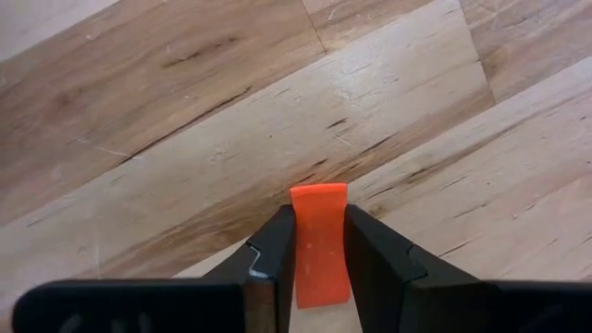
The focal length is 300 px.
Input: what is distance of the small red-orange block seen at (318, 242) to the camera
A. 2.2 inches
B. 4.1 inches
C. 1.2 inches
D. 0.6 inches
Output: B
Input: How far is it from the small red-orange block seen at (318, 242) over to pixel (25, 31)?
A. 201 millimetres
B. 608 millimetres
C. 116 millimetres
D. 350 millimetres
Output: C
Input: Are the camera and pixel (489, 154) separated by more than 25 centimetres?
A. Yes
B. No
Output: B
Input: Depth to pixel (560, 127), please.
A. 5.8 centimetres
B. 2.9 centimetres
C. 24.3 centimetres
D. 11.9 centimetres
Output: D
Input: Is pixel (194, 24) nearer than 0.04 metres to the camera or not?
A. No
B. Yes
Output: A
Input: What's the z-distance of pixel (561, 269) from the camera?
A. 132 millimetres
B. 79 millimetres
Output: A
